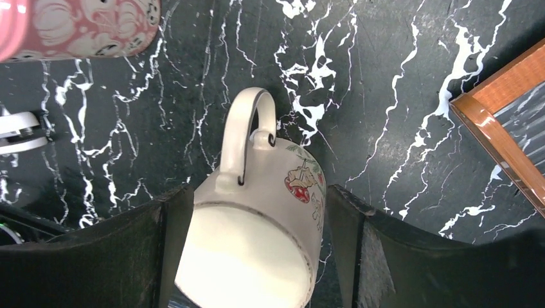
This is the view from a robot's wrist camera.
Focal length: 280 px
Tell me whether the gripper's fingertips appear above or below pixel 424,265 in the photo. In the photo, the gripper's fingertips are above pixel 424,265.
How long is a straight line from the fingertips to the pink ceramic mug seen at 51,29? The pink ceramic mug seen at 51,29 is 146 millimetres away.
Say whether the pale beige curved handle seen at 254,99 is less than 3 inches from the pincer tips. yes
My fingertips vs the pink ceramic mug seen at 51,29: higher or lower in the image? The fingertips are lower in the image.
